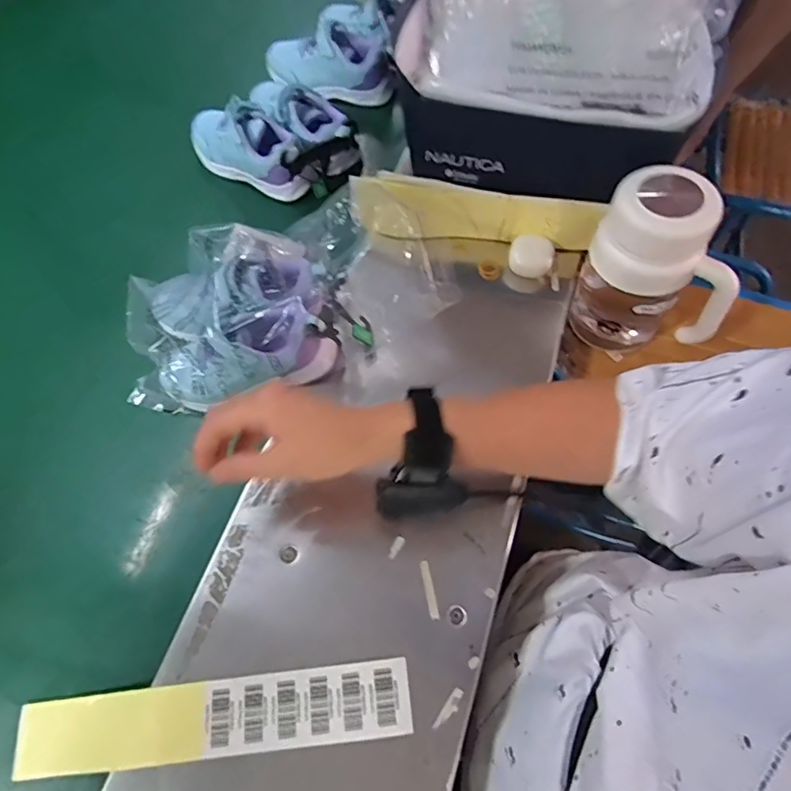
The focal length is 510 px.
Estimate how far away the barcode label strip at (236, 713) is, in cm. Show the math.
Opposite edges: (15, 743), (411, 695)
Actual size ≈ 31.3 cm
Size in the image = √((411 − 15)² + (743 − 695)²) = 399 px
Distance from the camera = focal length × actual size / size in the image = 510 × 31.3 / 399 = 40.0 cm
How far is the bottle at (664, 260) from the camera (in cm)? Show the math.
Opposite edges: (644, 167), (644, 345)
Actual size ≈ 18.2 cm
Size in the image = 345 − 167 = 178 px
Distance from the camera = focal length × actual size / size in the image = 510 × 18.2 / 178 = 52.1 cm
